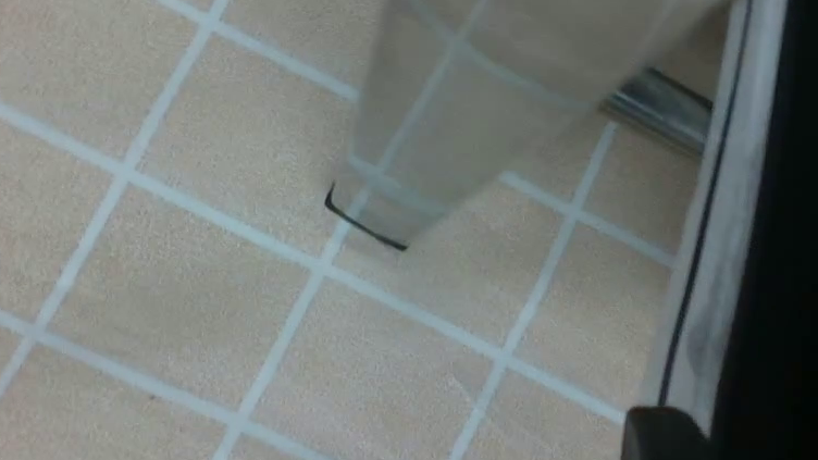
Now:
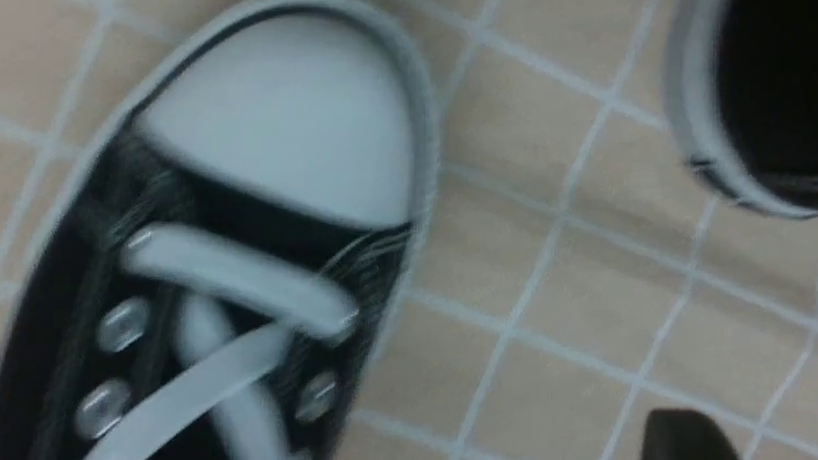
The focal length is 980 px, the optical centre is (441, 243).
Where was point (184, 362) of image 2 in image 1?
out of view
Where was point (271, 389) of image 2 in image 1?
out of view
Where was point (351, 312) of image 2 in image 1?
out of view
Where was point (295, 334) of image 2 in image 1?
out of view
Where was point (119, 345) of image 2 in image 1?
out of view
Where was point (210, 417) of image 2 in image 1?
out of view
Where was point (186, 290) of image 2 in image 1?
out of view
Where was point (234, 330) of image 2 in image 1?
out of view
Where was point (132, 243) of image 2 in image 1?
out of view
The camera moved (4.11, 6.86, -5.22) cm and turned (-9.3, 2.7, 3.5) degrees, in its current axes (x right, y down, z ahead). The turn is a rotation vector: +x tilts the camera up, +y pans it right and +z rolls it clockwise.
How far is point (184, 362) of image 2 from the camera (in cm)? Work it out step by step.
Match in image 1: out of view, so can't triangulate
Depth ≈ 21.9 cm
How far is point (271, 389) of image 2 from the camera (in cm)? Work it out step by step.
Match in image 1: out of view, so can't triangulate
Depth ≈ 22.2 cm
